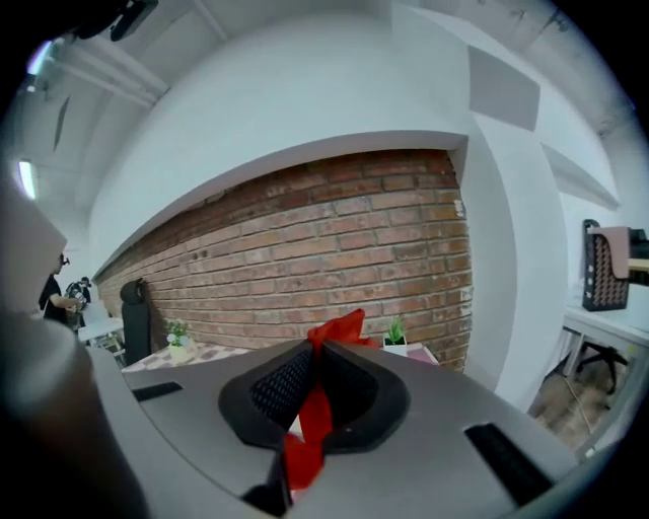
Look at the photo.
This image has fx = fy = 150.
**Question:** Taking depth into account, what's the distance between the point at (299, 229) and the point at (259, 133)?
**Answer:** 0.351 metres

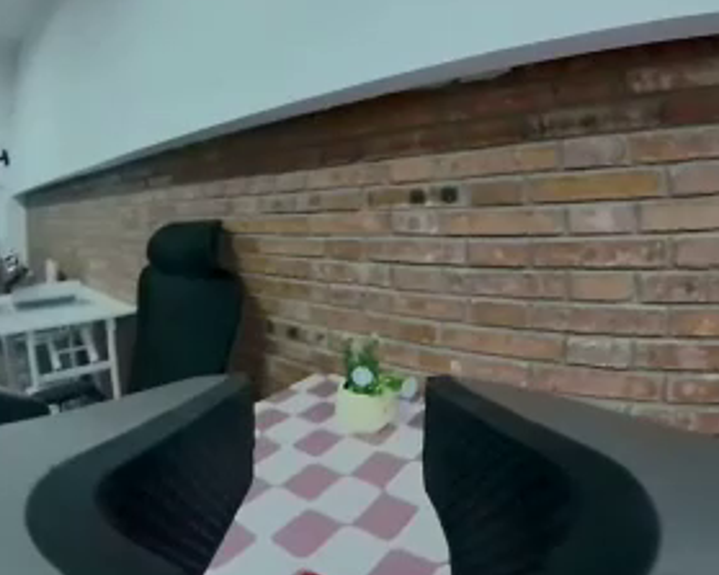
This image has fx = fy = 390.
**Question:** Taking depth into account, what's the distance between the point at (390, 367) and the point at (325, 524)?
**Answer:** 0.441 metres

